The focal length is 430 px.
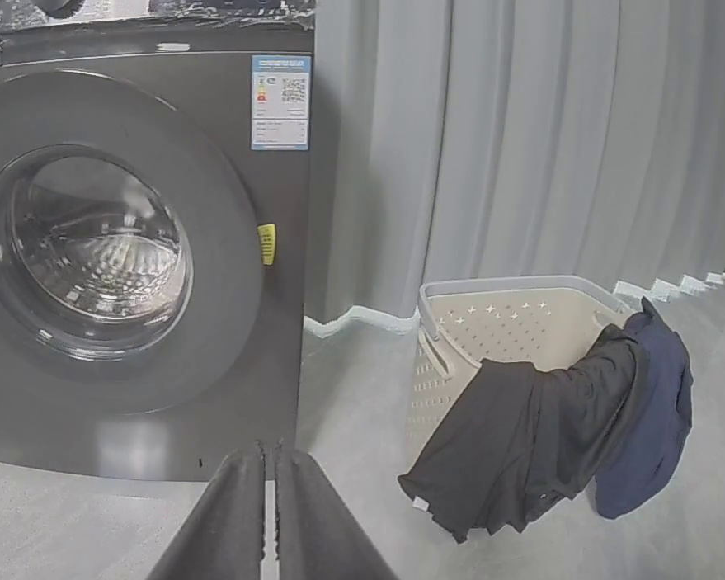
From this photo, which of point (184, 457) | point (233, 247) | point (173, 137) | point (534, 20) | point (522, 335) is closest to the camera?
point (173, 137)

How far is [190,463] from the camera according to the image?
0.69 m

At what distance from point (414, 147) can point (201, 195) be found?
770mm

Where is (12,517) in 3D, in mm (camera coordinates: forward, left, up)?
(556, 575, -432)

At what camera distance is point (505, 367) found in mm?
586

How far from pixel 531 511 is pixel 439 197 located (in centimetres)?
87.0

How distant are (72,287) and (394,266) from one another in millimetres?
872

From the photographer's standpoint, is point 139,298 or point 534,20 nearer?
point 139,298

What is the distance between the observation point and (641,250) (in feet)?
5.11

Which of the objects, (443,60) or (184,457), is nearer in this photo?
(184,457)

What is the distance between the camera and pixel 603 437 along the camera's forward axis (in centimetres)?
61.3

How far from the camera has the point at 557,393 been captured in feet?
1.90

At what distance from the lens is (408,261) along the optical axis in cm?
123.2

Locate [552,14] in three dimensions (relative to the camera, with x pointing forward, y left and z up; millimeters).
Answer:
(1024, -563, 726)

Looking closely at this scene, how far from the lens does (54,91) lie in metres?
0.35

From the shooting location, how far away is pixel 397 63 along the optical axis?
3.340 ft

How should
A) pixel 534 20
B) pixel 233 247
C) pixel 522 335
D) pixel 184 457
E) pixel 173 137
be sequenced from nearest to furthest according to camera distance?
1. pixel 173 137
2. pixel 233 247
3. pixel 184 457
4. pixel 522 335
5. pixel 534 20

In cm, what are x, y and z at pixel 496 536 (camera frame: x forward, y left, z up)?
(72.6, -24.8, -43.4)

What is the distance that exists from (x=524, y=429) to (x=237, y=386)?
0.41 metres

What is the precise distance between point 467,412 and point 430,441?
7.7 centimetres

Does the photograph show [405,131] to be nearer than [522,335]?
No

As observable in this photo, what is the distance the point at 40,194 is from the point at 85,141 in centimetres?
17.2

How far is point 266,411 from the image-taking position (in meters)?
0.67
